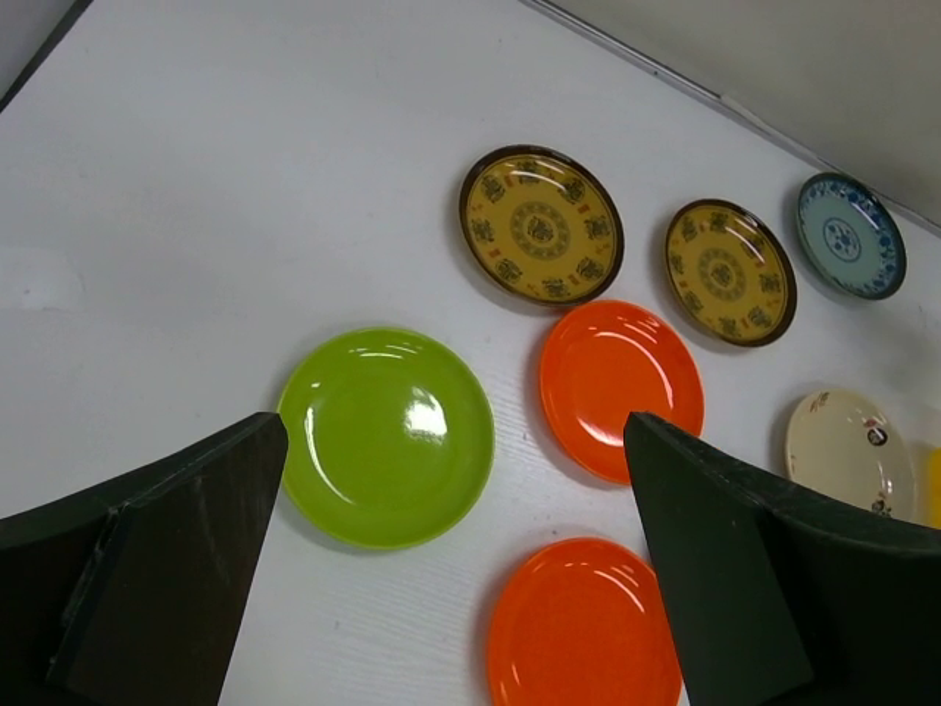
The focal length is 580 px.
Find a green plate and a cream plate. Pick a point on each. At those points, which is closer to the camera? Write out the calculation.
Green plate: pixel (384, 411), depth ≈ 39.9 cm
Cream plate: pixel (844, 449), depth ≈ 53.1 cm
Comparison: 39.9 < 53.1
Answer: green plate
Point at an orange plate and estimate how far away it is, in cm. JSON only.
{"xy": [612, 364], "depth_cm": 47.3}
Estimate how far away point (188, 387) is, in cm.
37.0
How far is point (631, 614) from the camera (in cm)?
41.3
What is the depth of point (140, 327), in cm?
37.1
